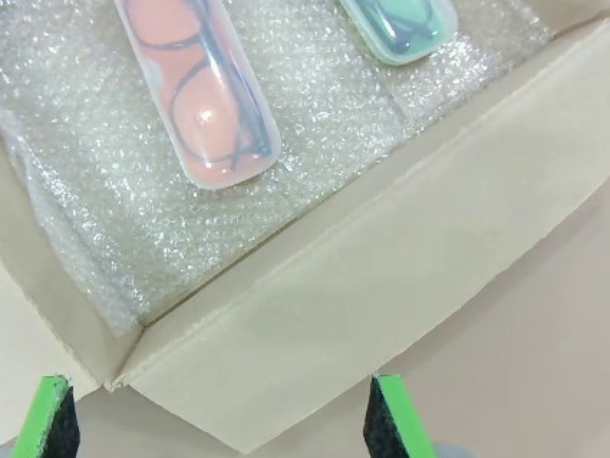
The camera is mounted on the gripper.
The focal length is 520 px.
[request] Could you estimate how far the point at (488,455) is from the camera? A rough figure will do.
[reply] around 14 in
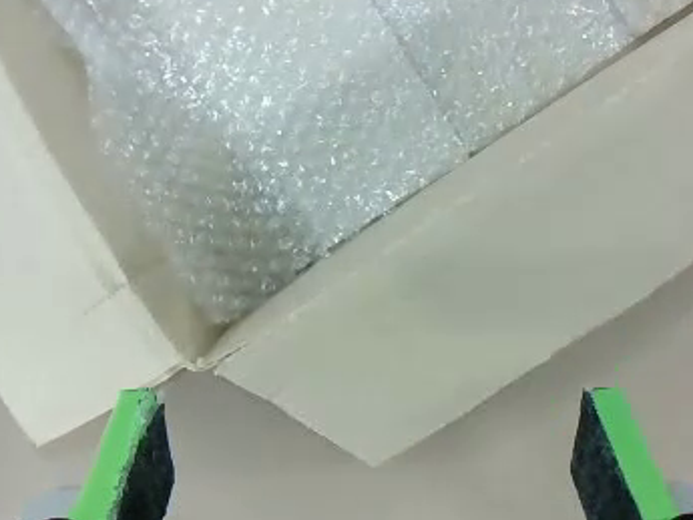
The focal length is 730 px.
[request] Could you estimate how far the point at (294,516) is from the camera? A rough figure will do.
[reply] around 14 in
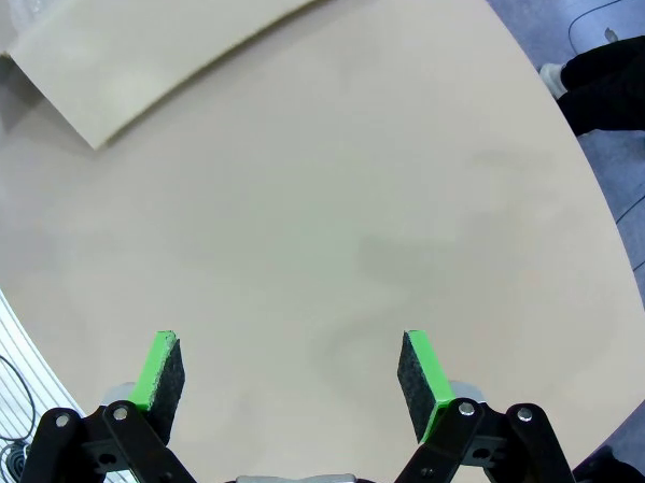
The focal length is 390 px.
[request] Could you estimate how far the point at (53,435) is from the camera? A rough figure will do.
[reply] around 3 in
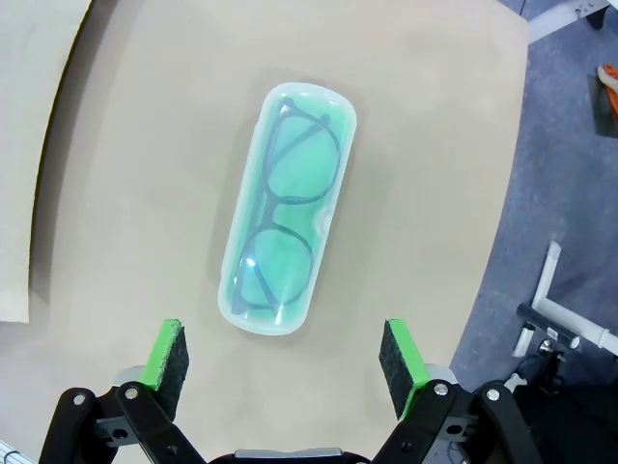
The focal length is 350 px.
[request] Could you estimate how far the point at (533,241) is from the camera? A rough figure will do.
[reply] around 47 in
